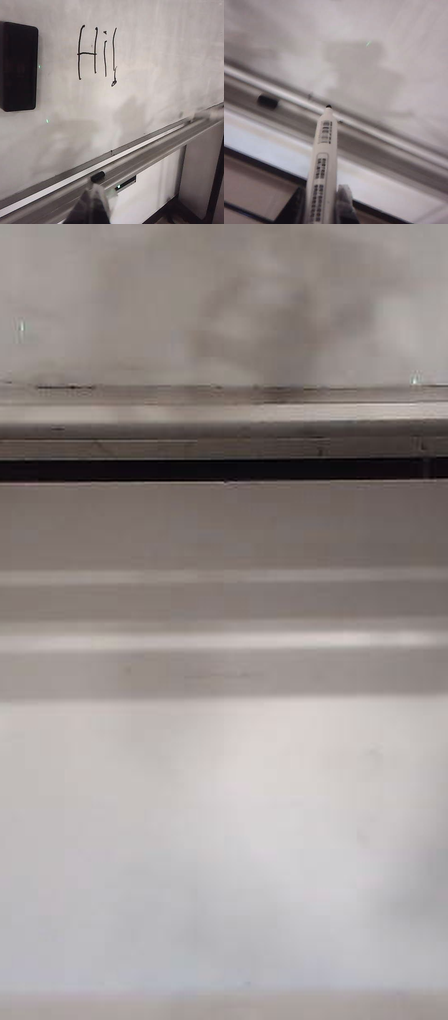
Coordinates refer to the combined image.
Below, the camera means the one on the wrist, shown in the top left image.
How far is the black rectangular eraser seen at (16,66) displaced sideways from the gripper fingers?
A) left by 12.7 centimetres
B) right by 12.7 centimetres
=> A
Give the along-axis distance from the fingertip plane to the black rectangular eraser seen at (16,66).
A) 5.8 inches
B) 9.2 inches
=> B
